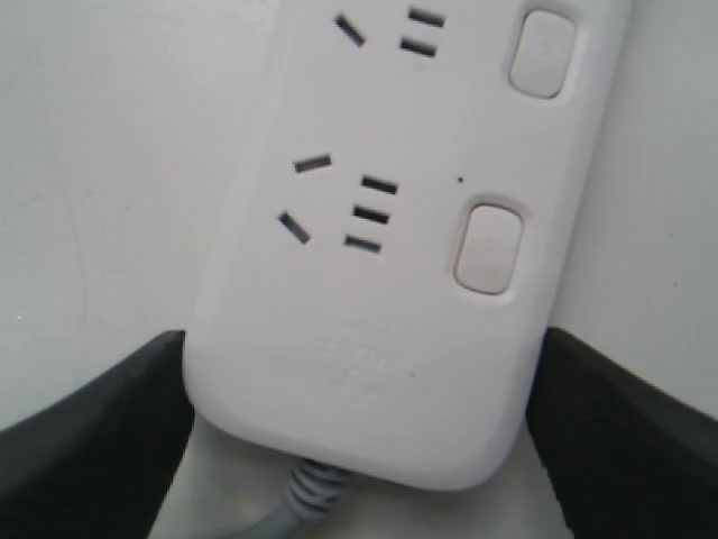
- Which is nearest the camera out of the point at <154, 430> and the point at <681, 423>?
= point at <681, 423>
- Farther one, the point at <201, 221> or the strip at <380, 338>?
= point at <201, 221>
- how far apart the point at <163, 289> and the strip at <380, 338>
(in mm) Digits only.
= 61
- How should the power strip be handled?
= Grip it by the sides of its casing rather than pulling on the cord, and keep it dry.
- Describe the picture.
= A white power strip with sockets, two visible switches and a grey cord lies on a pale surface between two dark gripper fingers.
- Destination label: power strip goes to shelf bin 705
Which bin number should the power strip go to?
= Bin 705
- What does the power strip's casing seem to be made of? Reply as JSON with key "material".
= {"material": "plastic"}
